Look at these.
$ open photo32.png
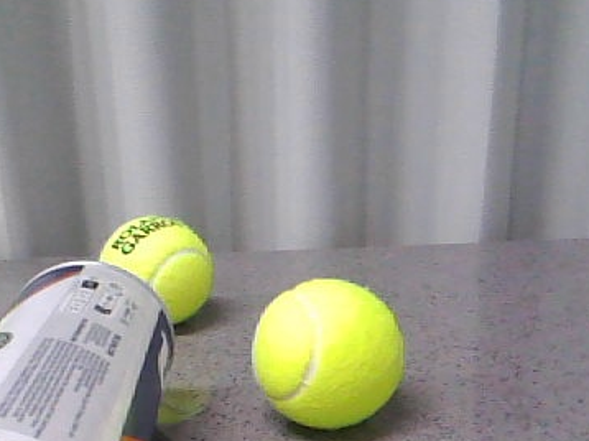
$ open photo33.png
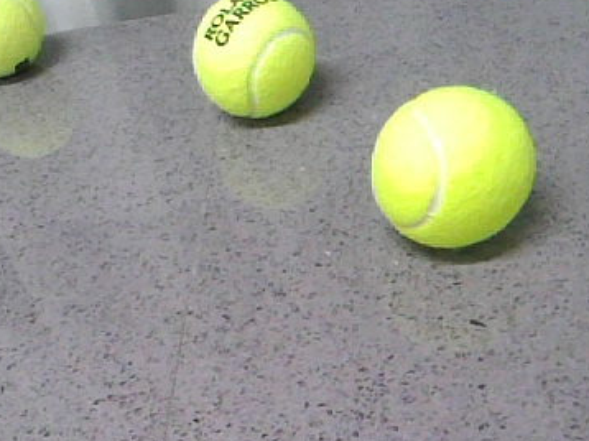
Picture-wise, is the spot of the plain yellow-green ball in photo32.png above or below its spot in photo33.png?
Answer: Below.
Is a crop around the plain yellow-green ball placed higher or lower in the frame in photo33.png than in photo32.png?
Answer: Higher.
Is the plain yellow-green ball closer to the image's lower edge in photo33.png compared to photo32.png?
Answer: No.
